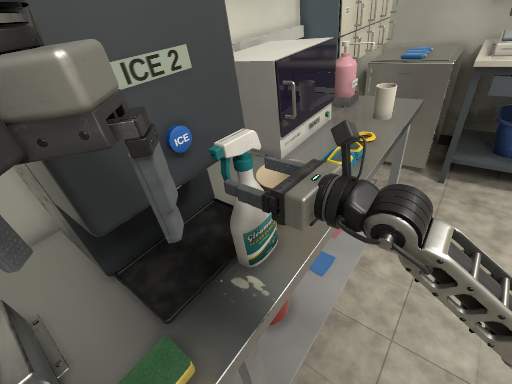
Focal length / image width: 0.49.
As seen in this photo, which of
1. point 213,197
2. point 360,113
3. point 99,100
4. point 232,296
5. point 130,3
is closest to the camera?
point 99,100

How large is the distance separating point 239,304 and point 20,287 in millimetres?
490

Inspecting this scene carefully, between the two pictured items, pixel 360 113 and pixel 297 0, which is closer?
pixel 360 113

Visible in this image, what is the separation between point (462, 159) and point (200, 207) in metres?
2.083

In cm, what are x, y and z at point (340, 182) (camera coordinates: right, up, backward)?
(10.0, 1.1, -30.7)

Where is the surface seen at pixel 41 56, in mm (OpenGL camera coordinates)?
(-90, 57, -109)

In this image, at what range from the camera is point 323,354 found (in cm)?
117.4

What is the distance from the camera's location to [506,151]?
6.020ft

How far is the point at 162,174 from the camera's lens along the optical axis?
16.5cm

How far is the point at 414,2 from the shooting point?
82.59 inches

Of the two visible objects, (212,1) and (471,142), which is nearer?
(212,1)

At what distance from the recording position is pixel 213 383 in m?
0.370

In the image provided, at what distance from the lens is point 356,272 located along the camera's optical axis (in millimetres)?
1493

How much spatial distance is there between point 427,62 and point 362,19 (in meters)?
0.720

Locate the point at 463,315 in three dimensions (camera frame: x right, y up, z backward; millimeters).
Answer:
(224, -133, -282)

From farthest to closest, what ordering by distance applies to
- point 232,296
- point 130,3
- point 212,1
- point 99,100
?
point 232,296, point 212,1, point 130,3, point 99,100

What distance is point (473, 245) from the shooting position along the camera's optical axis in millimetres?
280

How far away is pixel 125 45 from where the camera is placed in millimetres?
303

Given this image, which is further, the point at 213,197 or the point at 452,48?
the point at 452,48

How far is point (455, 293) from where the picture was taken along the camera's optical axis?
0.271 metres

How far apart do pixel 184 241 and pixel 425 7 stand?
263.4 centimetres

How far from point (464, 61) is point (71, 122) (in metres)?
2.837

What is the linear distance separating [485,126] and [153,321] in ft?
9.493
